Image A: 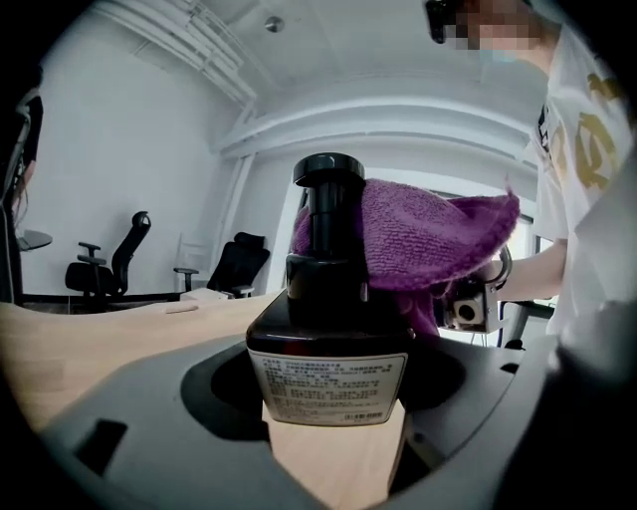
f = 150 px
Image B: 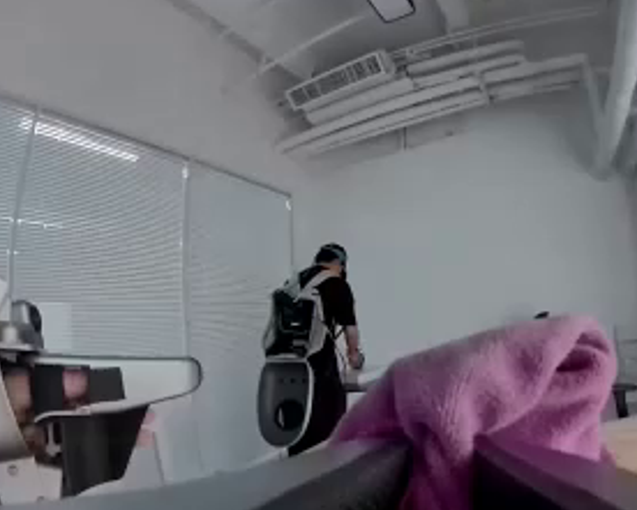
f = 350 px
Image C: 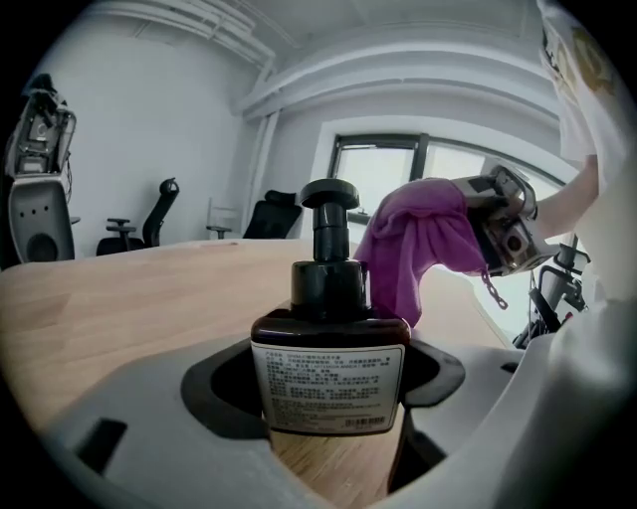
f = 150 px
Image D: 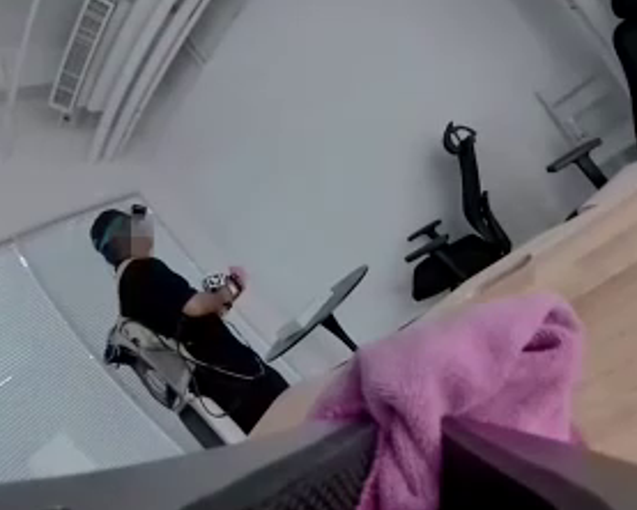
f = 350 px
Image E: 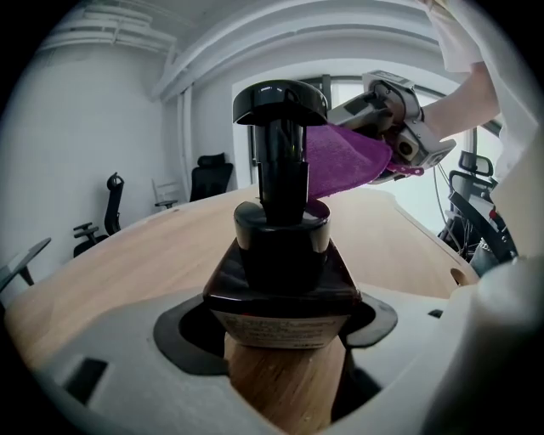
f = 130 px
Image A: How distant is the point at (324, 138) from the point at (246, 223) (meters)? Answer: 1.28 meters
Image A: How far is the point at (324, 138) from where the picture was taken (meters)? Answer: 1.18 meters
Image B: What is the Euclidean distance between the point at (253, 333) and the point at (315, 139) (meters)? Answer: 1.73 meters
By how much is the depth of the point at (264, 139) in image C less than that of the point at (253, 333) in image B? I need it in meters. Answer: 1.49 meters
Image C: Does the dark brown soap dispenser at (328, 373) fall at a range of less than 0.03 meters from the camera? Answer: Nope
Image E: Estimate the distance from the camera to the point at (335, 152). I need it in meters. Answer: 0.09 meters
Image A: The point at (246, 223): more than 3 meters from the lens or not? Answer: Nope
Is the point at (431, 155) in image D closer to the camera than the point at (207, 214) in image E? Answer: Nope
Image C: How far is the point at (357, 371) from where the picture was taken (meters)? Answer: 0.06 meters
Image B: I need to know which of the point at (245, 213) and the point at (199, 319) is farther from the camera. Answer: The point at (245, 213)
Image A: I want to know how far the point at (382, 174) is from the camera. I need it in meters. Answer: 1.19 meters
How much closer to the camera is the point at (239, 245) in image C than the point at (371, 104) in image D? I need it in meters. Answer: 1.59 meters
